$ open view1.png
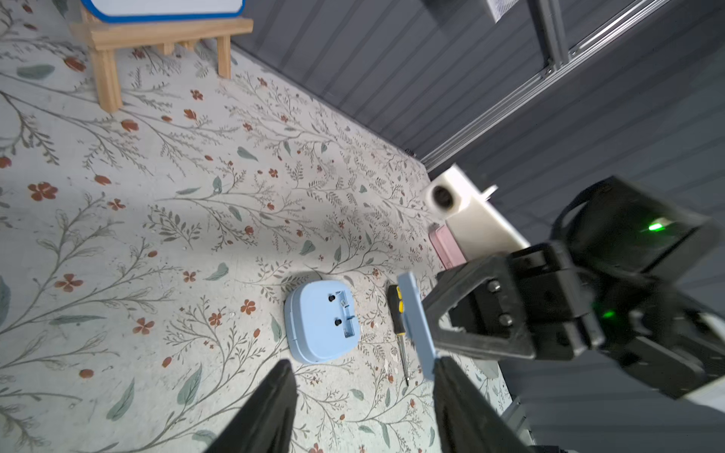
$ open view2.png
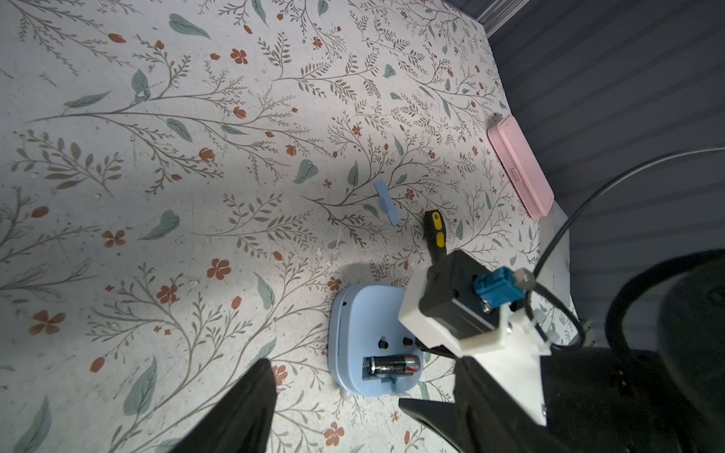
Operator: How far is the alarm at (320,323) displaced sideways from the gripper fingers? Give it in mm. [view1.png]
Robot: left: 49 mm
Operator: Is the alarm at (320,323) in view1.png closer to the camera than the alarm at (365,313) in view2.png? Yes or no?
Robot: no
